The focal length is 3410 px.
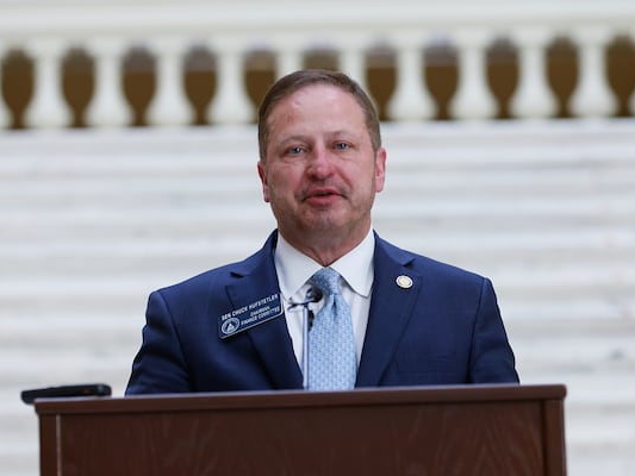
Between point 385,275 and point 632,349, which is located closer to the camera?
point 385,275

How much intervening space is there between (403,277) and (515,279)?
232 inches

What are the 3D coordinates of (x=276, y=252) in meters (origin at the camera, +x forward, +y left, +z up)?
(6.71, 0.08, -0.03)

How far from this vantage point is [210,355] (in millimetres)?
6270

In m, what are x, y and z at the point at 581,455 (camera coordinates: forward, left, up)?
(10.98, -0.85, -0.70)

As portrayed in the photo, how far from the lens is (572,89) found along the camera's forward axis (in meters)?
19.3

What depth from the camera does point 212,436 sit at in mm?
5109

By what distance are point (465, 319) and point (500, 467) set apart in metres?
1.33

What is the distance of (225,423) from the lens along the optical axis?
5109 mm

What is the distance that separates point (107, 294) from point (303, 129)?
610cm

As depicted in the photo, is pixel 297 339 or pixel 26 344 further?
pixel 26 344

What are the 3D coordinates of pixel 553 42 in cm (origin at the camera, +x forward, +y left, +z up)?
(1623, -112, 93)

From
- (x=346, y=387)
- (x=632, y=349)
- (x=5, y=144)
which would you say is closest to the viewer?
(x=346, y=387)

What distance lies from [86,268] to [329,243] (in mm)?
6427

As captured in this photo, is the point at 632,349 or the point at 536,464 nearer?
the point at 536,464

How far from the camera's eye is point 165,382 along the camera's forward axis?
626 centimetres

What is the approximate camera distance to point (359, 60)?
15.9 m

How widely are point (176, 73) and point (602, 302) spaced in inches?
172

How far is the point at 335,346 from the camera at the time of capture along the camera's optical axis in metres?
6.17

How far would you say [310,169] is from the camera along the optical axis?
632 centimetres

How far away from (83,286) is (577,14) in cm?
414

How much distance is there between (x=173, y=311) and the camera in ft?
21.2

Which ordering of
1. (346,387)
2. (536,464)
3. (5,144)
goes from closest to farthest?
(536,464), (346,387), (5,144)
